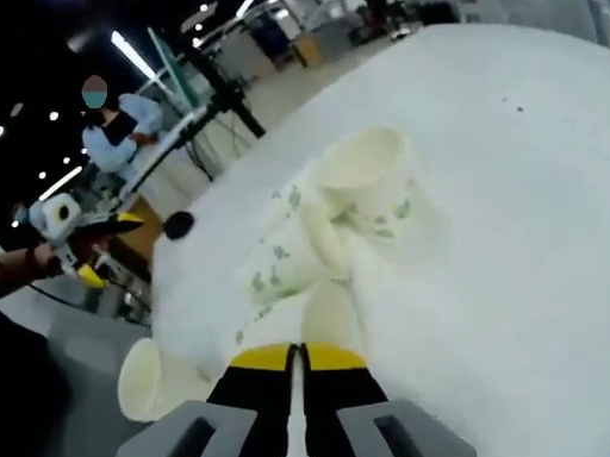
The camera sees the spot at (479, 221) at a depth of 7 inches.
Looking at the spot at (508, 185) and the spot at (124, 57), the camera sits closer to the spot at (508, 185).
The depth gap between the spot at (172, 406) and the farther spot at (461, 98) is 6 inches.
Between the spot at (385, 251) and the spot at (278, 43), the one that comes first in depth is the spot at (385, 251).
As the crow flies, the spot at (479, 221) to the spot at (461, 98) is 9 inches.
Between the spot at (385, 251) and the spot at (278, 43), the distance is 239 inches.
